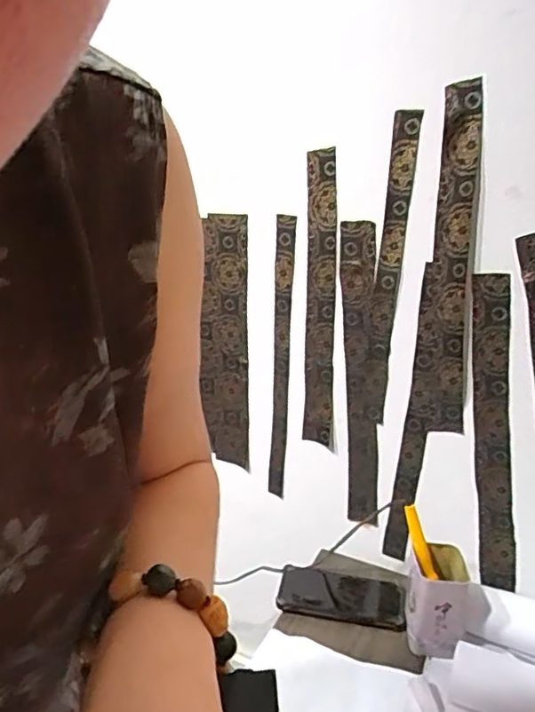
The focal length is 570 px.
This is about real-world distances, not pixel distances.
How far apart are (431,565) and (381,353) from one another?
28.2 cm

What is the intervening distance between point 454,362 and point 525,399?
9.7 cm

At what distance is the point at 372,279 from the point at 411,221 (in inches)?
3.47

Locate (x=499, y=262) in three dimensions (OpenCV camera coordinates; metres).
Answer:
(0.291, -0.118, 0.714)

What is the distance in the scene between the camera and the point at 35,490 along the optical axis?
0.731 feet

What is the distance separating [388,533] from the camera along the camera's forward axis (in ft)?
2.806

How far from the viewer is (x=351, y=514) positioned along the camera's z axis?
34.24 inches

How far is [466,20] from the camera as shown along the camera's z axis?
629 millimetres

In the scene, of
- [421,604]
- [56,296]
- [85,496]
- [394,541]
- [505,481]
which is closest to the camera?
[56,296]

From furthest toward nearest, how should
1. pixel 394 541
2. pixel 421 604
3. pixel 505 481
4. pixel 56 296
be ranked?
pixel 394 541, pixel 505 481, pixel 421 604, pixel 56 296

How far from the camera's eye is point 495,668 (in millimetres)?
652

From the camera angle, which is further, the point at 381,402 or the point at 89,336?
the point at 381,402

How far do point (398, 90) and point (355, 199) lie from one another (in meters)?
0.135

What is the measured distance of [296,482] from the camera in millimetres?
904

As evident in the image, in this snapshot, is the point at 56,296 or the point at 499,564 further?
the point at 499,564

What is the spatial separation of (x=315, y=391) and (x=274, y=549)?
0.923 feet

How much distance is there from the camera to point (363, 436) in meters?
0.829

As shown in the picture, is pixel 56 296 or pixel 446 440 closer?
pixel 56 296

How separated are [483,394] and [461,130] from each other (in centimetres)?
32.6

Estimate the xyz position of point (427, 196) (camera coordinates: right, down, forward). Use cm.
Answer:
(19.7, -19.7, 70.3)

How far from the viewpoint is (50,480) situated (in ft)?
0.743

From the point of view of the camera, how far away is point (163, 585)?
264 millimetres

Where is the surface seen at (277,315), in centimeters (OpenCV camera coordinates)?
(1.5, -6.0, 84.1)
